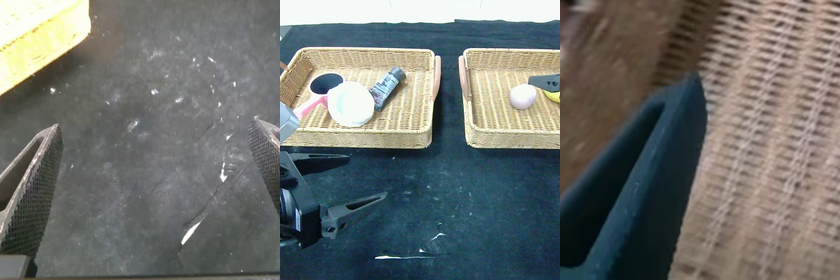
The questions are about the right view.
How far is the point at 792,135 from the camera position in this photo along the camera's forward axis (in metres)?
0.265

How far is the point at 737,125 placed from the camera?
277 millimetres

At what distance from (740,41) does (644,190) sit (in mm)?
198

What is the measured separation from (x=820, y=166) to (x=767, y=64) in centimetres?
6.1

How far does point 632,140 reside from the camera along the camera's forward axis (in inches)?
4.47

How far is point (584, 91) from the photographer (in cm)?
25.6

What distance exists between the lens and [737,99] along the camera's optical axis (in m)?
0.280

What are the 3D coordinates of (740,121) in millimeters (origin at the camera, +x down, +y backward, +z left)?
(-9, -277, -21)

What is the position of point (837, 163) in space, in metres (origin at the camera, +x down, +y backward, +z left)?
(0.011, -0.254, -0.065)

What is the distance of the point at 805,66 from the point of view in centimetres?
27.1

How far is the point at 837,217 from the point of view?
247 mm

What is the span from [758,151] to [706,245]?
5.0cm

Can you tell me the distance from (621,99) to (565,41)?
4.7 cm

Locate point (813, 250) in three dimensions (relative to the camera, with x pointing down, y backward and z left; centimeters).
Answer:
(5.1, -24.8, -5.2)

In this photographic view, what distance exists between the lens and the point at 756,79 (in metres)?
0.280

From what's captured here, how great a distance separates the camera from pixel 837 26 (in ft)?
0.885
